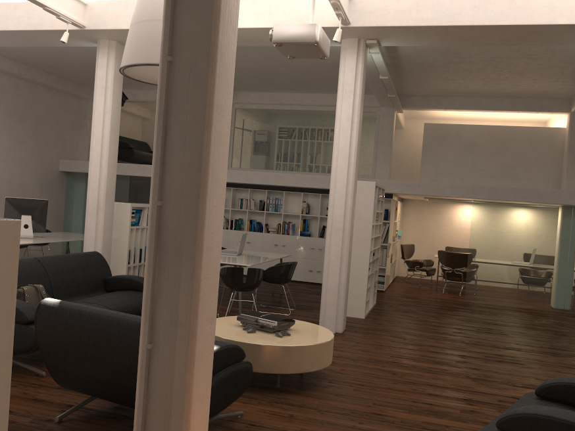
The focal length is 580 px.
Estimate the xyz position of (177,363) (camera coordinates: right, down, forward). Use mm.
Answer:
(-719, 974, 3808)

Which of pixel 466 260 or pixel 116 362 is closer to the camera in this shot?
pixel 116 362

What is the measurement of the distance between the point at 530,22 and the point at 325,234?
8.61 metres

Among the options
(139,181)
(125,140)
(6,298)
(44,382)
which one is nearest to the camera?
(6,298)

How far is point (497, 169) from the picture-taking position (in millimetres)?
15856

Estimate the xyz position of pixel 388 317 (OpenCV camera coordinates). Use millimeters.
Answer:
(2055, 2070, 11914)

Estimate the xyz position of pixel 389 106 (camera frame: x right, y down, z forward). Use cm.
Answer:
(276, -296, 1596)

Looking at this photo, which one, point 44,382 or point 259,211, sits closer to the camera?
point 44,382

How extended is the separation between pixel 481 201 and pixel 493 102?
265 centimetres

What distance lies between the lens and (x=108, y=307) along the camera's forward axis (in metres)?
7.76

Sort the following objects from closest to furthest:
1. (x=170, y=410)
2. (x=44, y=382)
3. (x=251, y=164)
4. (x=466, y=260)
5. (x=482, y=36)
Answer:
(x=170, y=410) → (x=44, y=382) → (x=482, y=36) → (x=466, y=260) → (x=251, y=164)

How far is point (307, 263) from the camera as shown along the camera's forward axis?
16.1 meters

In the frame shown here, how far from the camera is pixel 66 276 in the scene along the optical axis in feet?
27.3

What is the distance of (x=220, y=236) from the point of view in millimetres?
4092

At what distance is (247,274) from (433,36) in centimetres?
496

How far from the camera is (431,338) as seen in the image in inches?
401

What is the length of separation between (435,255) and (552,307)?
3767 mm

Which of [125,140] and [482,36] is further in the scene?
[125,140]

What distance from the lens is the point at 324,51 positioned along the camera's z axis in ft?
23.2

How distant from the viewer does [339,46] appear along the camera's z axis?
11632 mm

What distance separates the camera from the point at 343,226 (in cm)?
991

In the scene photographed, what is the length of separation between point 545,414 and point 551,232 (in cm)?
1152

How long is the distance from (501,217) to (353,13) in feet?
25.7
